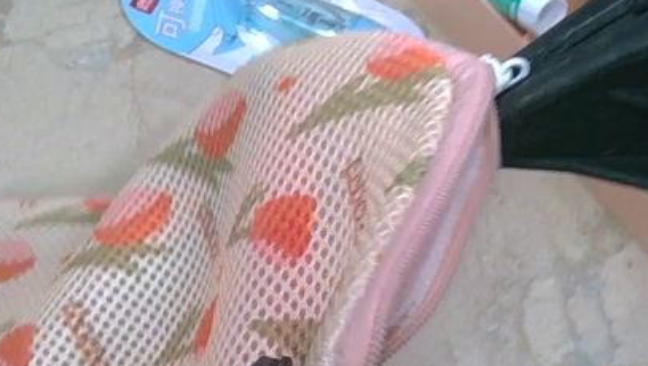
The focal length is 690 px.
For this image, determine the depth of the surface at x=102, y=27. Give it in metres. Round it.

~0.35 metres

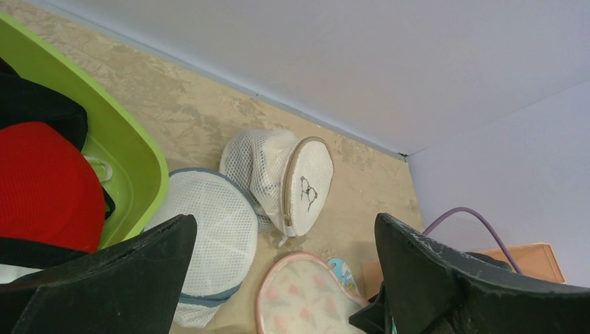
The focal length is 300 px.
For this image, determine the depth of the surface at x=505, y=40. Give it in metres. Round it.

~0.55 metres

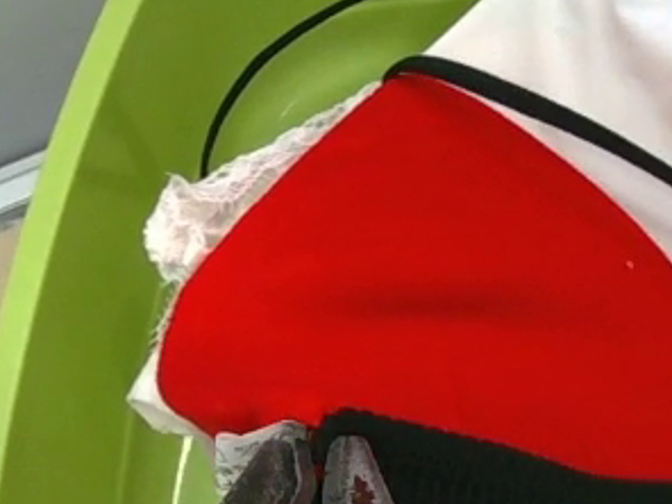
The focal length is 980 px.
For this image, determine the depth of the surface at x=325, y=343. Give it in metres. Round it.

~0.17 metres

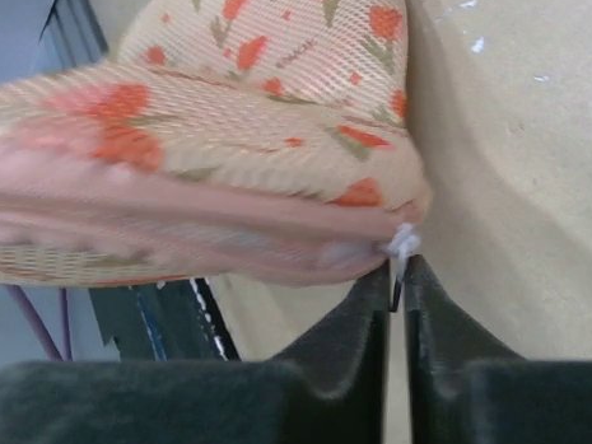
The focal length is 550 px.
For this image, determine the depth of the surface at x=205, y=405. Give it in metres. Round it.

~0.03 metres

